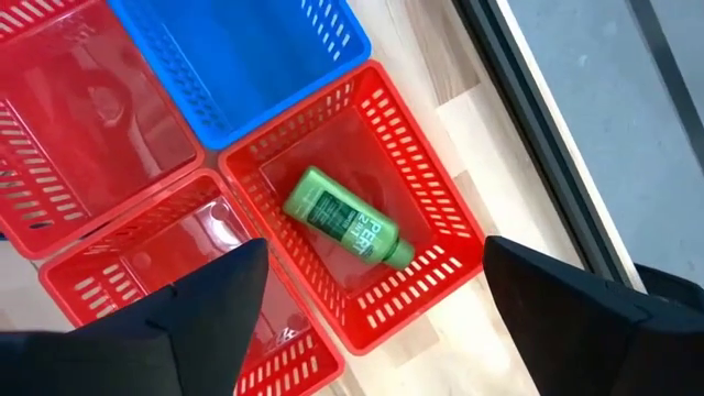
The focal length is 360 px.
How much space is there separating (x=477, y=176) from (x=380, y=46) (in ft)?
0.42

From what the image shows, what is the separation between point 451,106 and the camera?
0.28 meters

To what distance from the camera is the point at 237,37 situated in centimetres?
25.1

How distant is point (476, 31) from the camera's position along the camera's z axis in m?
0.27

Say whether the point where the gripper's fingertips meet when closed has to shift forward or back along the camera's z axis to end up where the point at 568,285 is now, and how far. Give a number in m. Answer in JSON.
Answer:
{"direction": "back", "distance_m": 0.036}

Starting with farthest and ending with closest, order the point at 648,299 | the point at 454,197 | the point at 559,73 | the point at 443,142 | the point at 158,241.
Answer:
the point at 559,73
the point at 443,142
the point at 158,241
the point at 454,197
the point at 648,299

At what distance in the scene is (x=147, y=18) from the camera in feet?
0.72

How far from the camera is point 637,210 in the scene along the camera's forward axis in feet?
4.09

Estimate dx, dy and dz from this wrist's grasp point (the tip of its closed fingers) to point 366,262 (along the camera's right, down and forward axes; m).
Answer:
(0.001, 0.028, 0.148)

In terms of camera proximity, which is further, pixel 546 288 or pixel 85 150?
pixel 85 150

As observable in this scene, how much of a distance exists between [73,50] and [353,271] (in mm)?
247

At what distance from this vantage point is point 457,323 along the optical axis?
0.969 ft

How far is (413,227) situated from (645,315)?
0.717ft

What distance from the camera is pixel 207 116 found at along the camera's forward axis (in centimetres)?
21.8

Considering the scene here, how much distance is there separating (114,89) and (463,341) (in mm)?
325

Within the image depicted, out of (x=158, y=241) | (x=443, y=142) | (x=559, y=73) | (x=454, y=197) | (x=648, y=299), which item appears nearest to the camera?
(x=648, y=299)

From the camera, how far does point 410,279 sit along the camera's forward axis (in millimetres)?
259

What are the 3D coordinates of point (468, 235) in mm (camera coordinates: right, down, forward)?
(80, 26, 243)

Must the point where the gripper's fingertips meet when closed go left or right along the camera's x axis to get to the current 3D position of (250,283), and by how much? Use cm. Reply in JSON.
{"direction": "left", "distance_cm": 3.6}

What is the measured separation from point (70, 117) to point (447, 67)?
27.1 centimetres

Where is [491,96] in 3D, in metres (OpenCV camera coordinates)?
(0.112, -0.080, 0.284)

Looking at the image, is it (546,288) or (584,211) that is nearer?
(546,288)

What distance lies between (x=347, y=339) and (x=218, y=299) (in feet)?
0.54

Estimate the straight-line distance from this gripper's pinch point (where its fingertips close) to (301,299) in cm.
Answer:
12.1

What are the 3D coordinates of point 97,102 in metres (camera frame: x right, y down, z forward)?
(-0.172, -0.064, 0.242)

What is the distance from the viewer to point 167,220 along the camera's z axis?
0.24 meters

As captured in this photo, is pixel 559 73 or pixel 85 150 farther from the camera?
pixel 559 73
